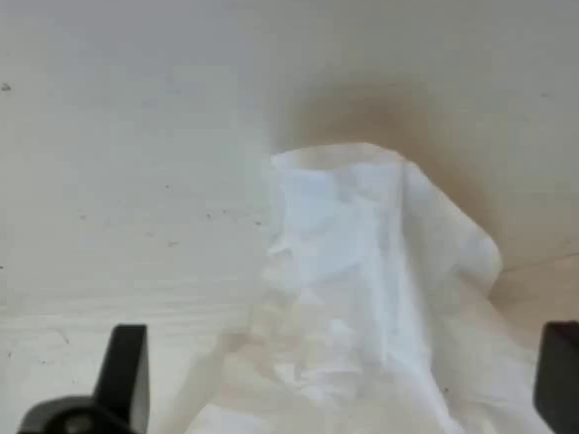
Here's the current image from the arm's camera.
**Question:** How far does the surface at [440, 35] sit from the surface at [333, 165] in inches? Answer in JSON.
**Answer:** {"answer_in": 2.6}

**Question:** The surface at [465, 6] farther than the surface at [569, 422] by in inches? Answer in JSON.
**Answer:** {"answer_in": 5.4}

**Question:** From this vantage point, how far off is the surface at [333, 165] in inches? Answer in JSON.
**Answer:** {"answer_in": 11.0}

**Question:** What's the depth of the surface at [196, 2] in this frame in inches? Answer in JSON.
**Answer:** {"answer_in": 10.5}

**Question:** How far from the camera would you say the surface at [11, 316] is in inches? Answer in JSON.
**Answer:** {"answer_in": 10.8}

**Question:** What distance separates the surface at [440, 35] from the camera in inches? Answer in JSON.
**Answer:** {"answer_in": 11.4}

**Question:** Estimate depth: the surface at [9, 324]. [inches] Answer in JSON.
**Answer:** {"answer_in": 10.8}

